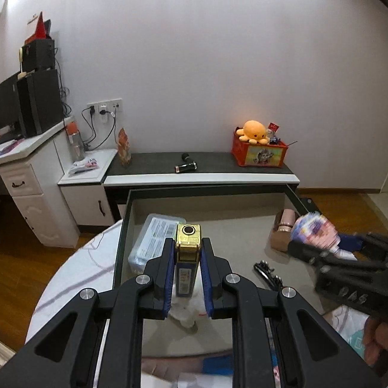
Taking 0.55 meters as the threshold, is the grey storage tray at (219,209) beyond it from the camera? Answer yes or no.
no

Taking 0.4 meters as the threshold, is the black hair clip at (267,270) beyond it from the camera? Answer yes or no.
no

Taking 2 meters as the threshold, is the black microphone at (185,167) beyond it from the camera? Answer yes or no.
no

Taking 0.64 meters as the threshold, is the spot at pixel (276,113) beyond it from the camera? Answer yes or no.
yes

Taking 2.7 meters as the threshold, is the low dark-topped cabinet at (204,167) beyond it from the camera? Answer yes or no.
no

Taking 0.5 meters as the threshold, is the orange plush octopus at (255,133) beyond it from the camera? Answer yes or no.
yes

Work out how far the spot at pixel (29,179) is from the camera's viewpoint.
approx. 0.646 meters

